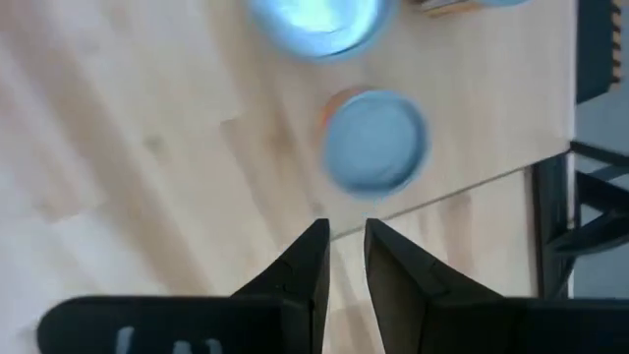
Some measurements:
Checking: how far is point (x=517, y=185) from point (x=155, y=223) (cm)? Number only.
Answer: 31.7
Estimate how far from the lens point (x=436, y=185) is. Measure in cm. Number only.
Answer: 26.8
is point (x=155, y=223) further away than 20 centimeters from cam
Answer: yes
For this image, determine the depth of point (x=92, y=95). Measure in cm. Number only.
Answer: 21.7
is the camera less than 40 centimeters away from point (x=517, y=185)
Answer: yes
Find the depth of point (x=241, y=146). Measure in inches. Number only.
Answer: 9.7
